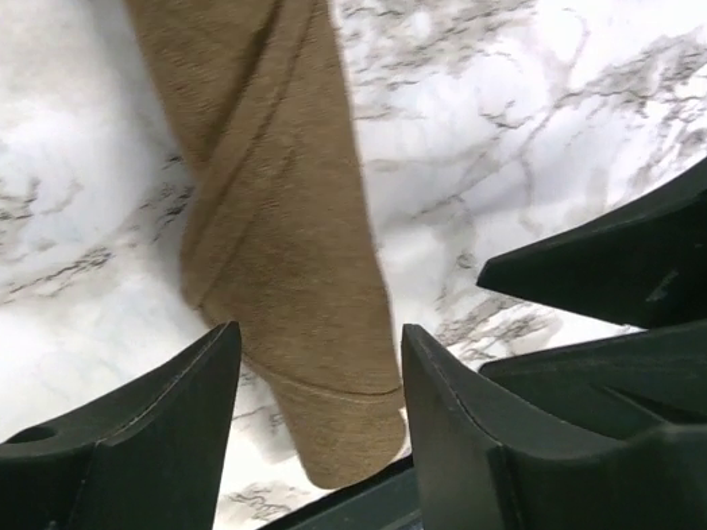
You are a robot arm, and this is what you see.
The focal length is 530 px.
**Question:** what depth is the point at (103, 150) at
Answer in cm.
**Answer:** 16.1 centimeters

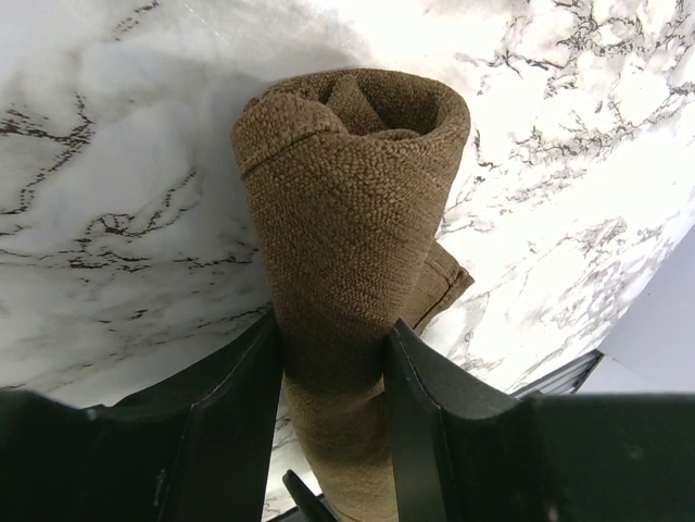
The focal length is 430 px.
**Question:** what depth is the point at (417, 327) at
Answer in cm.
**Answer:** 21.3 centimeters

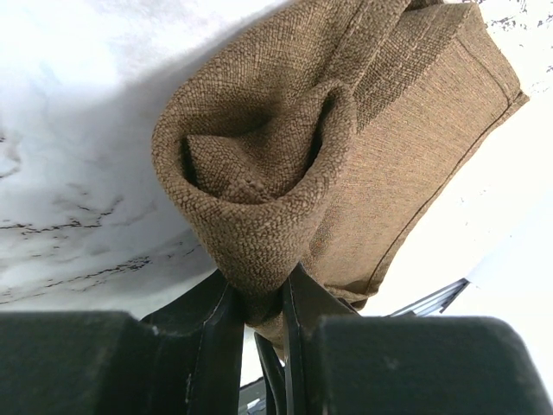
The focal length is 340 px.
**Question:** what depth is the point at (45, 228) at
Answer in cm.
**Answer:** 9.1 centimeters

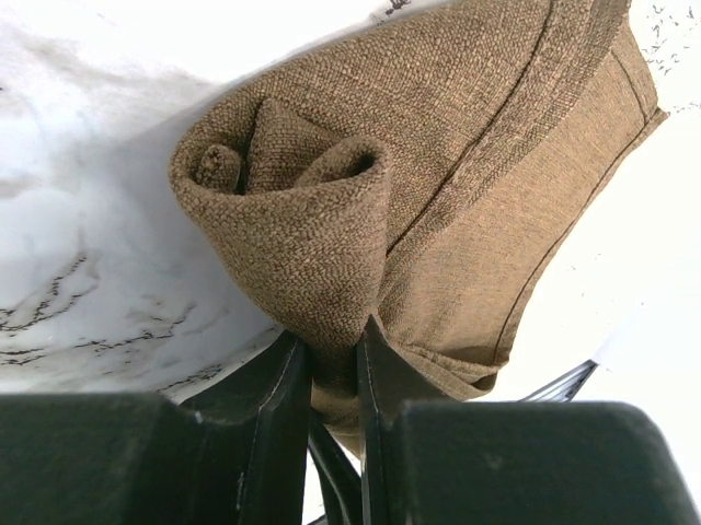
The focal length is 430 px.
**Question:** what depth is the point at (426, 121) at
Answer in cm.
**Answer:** 12.4 centimeters

